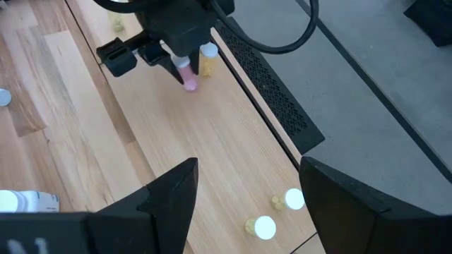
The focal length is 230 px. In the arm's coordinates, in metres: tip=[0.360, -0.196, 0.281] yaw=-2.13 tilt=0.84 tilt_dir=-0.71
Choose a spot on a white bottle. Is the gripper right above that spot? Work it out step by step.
White bottle: pixel (29, 201)
Going straight down, the gripper lands at: (208, 217)
Gap right in the picture ≈ -0.219 m
Gap up in the picture ≈ 0.010 m
Picture right, in the arm's axes = (cos(yaw), sin(yaw)) = (cos(-2.13), sin(-2.13)) = (-0.531, -0.848)
Picture up, in the arm's axes = (-sin(yaw), cos(yaw)) = (0.848, -0.531)
Move = gap right * picture right + gap up * picture up = -0.219 * (-0.531, -0.848) + 0.010 * (0.848, -0.531) = (0.125, 0.180) m
Goal = tip + move = (0.360, -0.196) + (0.125, 0.180) = (0.485, -0.016) m
Length of the move = sqrt(0.125^2 + 0.180^2) = 0.219 m
Lined up (within 0.02 m)? 0.219 >= 0.02, so no
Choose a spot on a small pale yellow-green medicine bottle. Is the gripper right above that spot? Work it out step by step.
Small pale yellow-green medicine bottle: pixel (206, 59)
Going straight down, the gripper lands at: (208, 217)
Gap right in the picture ≈ -0.019 m
Gap up in the picture ≈ 0.228 m
Picture right, in the arm's axes = (cos(yaw), sin(yaw)) = (cos(-2.13), sin(-2.13)) = (-0.531, -0.848)
Picture up, in the arm's axes = (-sin(yaw), cos(yaw)) = (0.848, -0.531)
Move = gap right * picture right + gap up * picture up = -0.019 * (-0.531, -0.848) + 0.228 * (0.848, -0.531) = (0.203, -0.105) m
Goal = tip + move = (0.360, -0.196) + (0.203, -0.105) = (0.563, -0.301) m
Length of the move = sqrt(0.203^2 + (-0.105)^2) = 0.229 m
Lined up (within 0.02 m)? 0.229 >= 0.02, so no
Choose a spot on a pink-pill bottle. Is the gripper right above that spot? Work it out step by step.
Pink-pill bottle: pixel (184, 70)
Going straight down, the gripper lands at: (208, 217)
Gap right in the picture ≈ -0.051 m
Gap up in the picture ≈ 0.202 m
Picture right, in the arm's axes = (cos(yaw), sin(yaw)) = (cos(-2.13), sin(-2.13)) = (-0.531, -0.848)
Picture up, in the arm's axes = (-sin(yaw), cos(yaw)) = (0.848, -0.531)
Move = gap right * picture right + gap up * picture up = -0.051 * (-0.531, -0.848) + 0.202 * (0.848, -0.531) = (0.198, -0.064) m
Goal = tip + move = (0.360, -0.196) + (0.198, -0.064) = (0.558, -0.260) m
Length of the move = sqrt(0.198^2 + (-0.064)^2) = 0.208 m
Lined up (within 0.02 m)? 0.208 >= 0.02, so no
